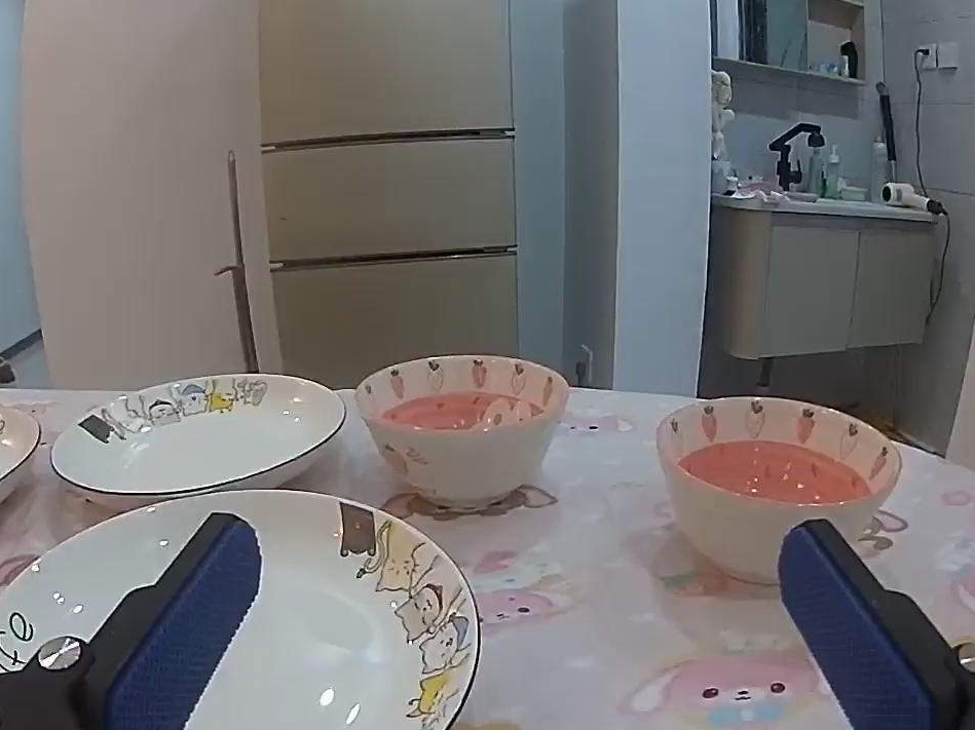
Question: If the fingers spread to 6.9 centimetres, is the small white bowl located at (491, 453) narrow enough for them?
[1] No
[2] Yes
Answer: [1] No

Question: In the displayed image, does the small white bowl located at (491, 453) lie down or up relative to the fridge located at (388, 133)?
[1] up
[2] down
Answer: [2] down

Question: The small white bowl located at (491, 453) is the goal; which way does the fridge located at (388, 133) move relative to the camera: farther or closer?
[1] farther
[2] closer
Answer: [2] closer

